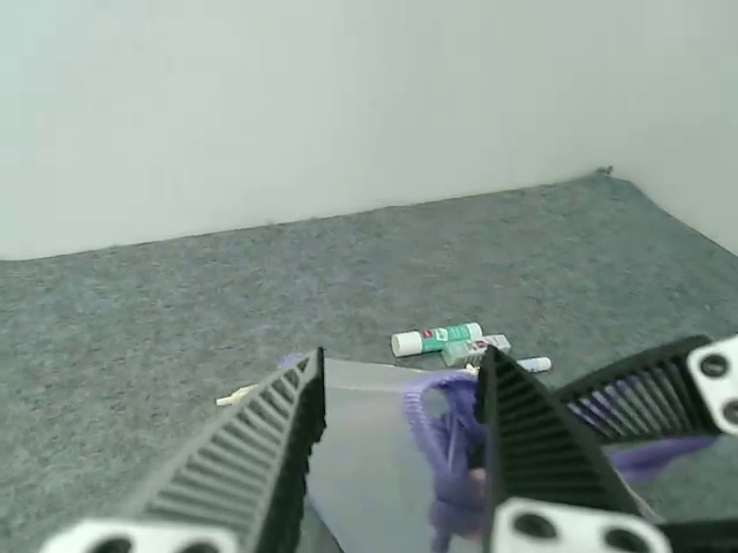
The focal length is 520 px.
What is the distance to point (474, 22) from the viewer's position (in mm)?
549

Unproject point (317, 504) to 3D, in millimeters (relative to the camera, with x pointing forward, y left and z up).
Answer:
(340, 32, -148)

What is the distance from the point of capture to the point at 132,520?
0.08m

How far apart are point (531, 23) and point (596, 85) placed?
14.8 centimetres

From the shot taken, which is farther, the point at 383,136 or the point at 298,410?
the point at 383,136

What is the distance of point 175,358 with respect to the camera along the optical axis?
1.392 ft

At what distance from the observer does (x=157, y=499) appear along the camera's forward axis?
0.268ft

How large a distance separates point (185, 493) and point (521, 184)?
70.2cm

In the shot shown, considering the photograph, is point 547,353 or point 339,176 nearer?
point 547,353

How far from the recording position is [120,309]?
46.3 cm

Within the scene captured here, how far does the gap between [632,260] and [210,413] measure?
0.50 m

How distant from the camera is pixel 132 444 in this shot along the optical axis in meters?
0.36

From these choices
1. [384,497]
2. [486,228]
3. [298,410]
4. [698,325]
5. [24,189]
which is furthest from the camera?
[486,228]

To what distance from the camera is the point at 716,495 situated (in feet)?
1.24

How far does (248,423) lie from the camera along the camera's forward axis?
0.10m

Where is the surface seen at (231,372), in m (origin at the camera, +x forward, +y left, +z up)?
(0.419, 0.109, -0.076)

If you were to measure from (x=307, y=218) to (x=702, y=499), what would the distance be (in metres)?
0.45

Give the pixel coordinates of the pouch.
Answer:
(369,448)
